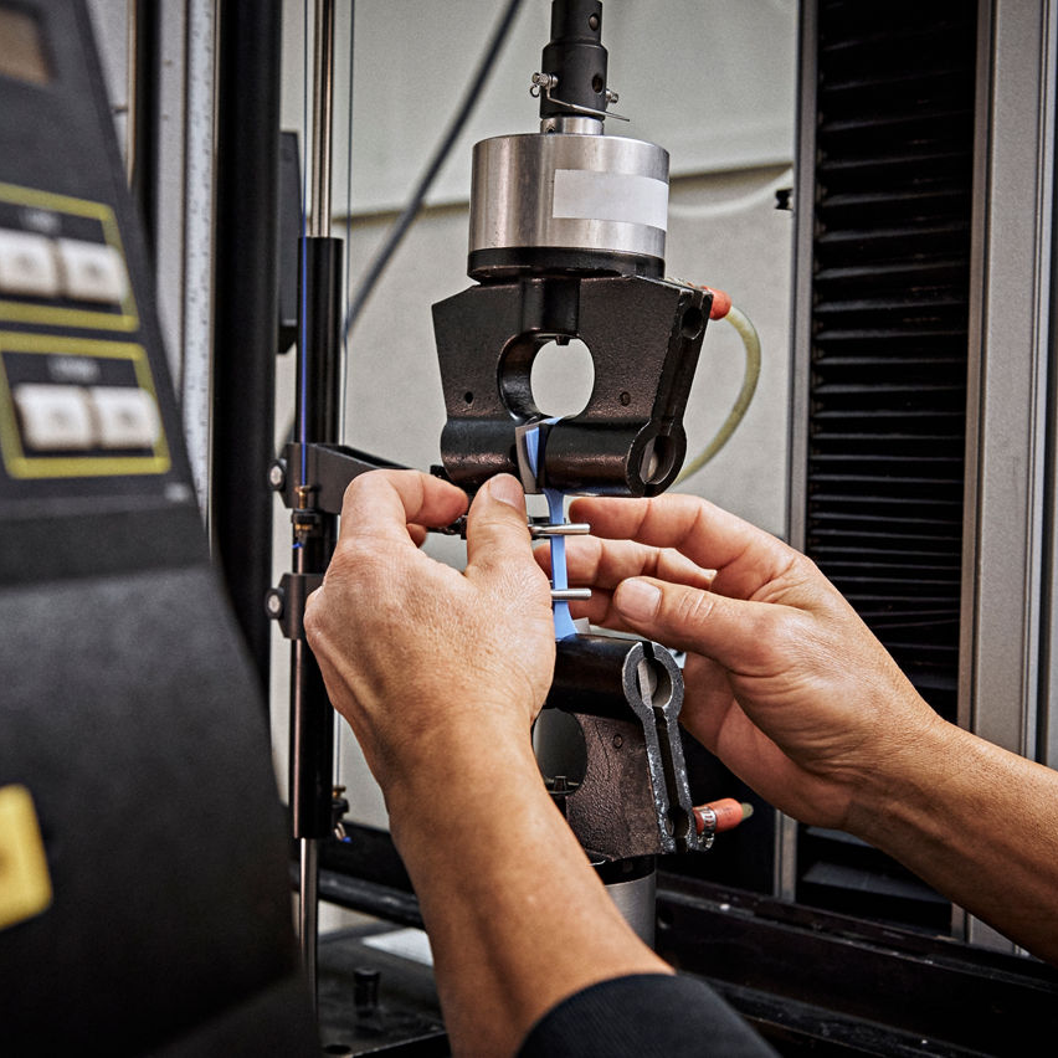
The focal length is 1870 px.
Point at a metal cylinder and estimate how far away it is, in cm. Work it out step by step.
Location: (568, 205)
Edges: (471, 209), (666, 203)
Apparent size = sqrt((666 - 471)**2 + (209 - 203)**2) = 195 px
True size ~ 9.7 cm
Depth = focal length * true size / apparent size = 1870 * 9.7 / 195 = 93.0 cm
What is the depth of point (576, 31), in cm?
95.0
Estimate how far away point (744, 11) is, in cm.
152.0
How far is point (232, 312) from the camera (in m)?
1.108
